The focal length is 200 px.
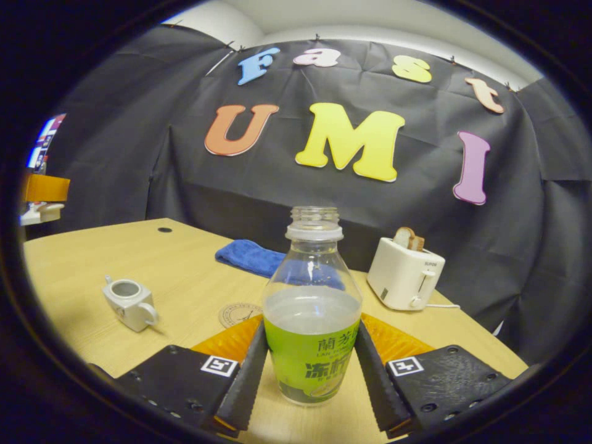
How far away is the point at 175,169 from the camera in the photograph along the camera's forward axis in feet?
2.670

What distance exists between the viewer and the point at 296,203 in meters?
0.673

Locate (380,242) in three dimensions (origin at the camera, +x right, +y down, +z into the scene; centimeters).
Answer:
(24.4, 6.8, 53.5)

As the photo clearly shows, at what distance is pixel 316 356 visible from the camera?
8.8 centimetres

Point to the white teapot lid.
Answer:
(41, 213)

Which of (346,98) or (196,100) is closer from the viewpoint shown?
(346,98)

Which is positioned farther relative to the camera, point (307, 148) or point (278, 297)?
point (307, 148)

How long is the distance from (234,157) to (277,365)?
79.6 cm

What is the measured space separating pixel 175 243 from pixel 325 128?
68.6cm

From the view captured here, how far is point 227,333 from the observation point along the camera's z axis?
0.099 metres

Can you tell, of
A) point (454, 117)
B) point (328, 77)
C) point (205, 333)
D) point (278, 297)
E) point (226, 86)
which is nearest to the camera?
point (278, 297)

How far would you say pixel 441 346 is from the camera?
0.217 meters

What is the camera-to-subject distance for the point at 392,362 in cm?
5.7

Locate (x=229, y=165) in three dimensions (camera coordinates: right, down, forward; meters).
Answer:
(-0.274, -0.258, 0.745)

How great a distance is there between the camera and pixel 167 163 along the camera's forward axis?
0.827 metres

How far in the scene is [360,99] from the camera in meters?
0.627

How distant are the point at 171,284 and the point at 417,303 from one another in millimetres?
524

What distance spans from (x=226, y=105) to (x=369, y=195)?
32.37 inches

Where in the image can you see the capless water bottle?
(312, 321)

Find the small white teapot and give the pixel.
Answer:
[130, 302]
